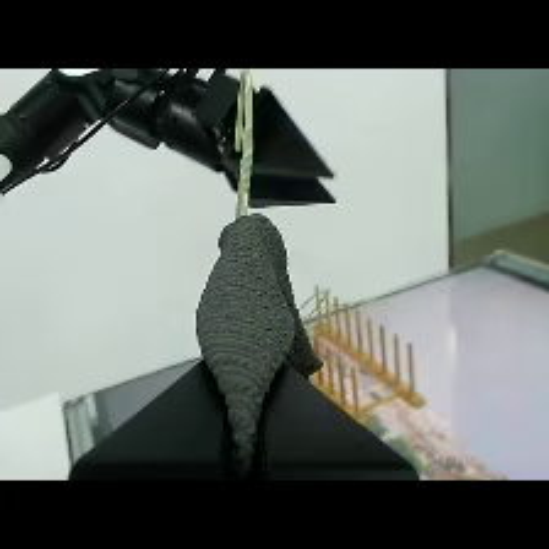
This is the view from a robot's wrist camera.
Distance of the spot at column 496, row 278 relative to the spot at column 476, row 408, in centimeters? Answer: 65.0 centimeters.
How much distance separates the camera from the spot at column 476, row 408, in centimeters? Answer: 95.3 centimeters.
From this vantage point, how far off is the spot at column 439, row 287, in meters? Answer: 1.491 meters.
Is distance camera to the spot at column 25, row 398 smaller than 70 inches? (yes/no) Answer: Yes.
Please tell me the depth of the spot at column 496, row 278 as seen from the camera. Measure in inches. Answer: 58.5 inches.
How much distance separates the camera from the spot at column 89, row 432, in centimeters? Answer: 107.4 centimeters.
